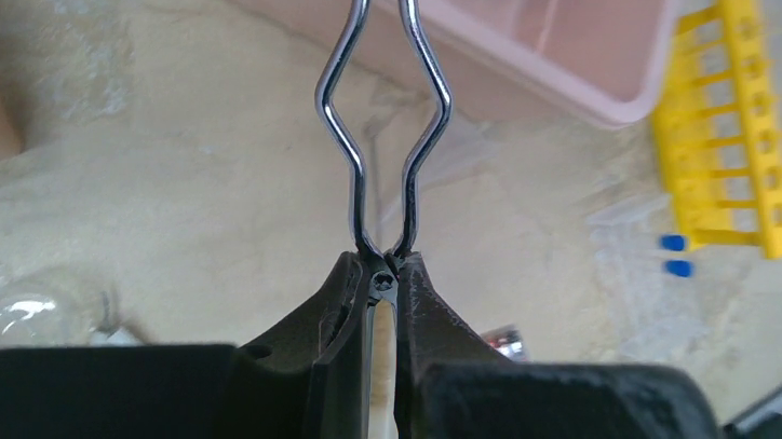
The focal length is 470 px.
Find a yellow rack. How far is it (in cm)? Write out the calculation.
Position in the image: (695, 174)
Endpoints: (698, 12), (738, 244)
Apparent size = √((738 - 698)² + (244 - 12)²) = 235 px
True size ≈ 21.3 cm
Depth = focal length × true size / apparent size = 470 × 21.3 / 235 = 42.6 cm
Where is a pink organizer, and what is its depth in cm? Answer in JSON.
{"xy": [551, 42], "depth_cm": 34.6}
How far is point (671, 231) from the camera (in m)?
0.46
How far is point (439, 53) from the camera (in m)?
0.24
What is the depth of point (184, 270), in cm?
28.7
